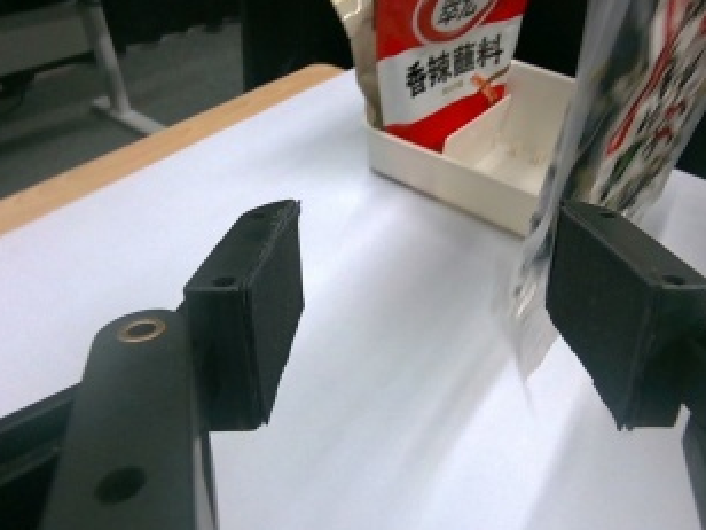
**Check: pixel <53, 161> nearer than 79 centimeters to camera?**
Nope.

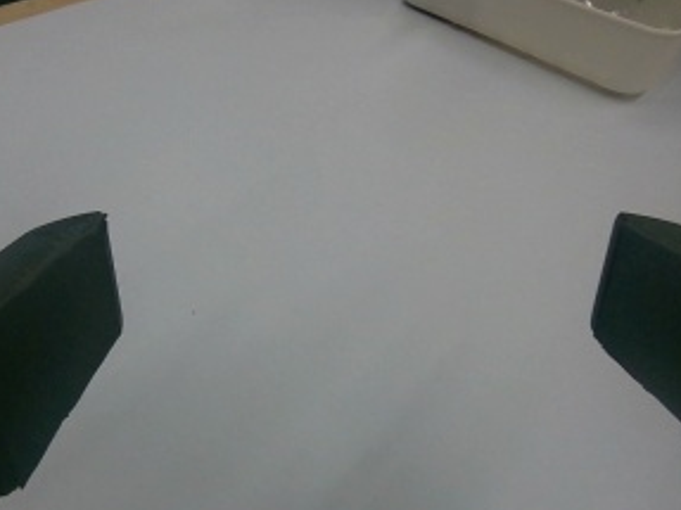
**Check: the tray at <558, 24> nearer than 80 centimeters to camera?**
Yep.

